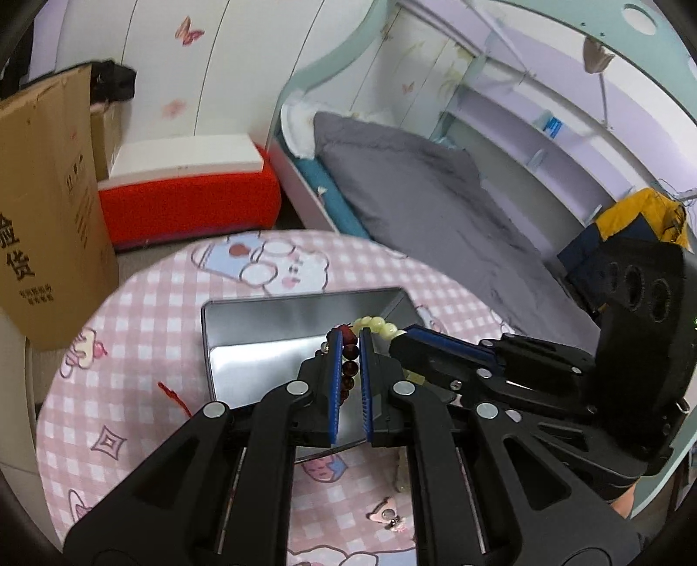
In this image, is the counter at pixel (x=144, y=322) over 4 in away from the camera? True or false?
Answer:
true
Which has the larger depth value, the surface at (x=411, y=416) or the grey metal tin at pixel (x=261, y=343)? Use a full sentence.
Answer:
Of the surface at (x=411, y=416) and the grey metal tin at pixel (x=261, y=343), the more distant from the viewpoint is the grey metal tin at pixel (x=261, y=343).
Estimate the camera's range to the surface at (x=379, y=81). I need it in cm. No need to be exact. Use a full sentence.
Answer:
From where the picture was taken, the surface at (x=379, y=81) is about 121 cm away.
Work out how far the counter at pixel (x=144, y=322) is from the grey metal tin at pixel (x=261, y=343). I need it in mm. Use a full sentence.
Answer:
Measured point to point, the counter at pixel (x=144, y=322) and the grey metal tin at pixel (x=261, y=343) are 100 mm apart.
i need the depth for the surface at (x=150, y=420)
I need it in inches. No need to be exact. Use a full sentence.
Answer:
From the lens, the surface at (x=150, y=420) is about 5 in away.
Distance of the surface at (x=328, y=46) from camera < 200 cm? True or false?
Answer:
true
